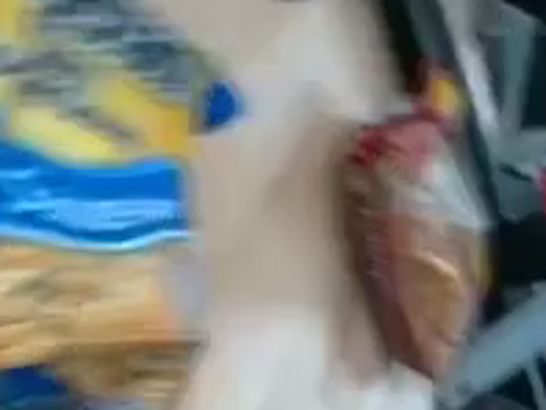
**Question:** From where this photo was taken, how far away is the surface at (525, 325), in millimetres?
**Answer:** The camera is 513 mm from the surface at (525, 325).

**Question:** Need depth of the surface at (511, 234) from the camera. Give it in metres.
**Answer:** Maybe 0.559 m.

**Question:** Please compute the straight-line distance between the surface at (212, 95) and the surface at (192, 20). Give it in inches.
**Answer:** My estimate is 3.3 in.

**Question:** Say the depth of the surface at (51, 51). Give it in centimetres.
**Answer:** Roughly 17.5 cm from the viewpoint.

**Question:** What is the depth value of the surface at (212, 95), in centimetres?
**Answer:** Depth: 23.2 cm.

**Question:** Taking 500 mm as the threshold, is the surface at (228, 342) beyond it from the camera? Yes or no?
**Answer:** No

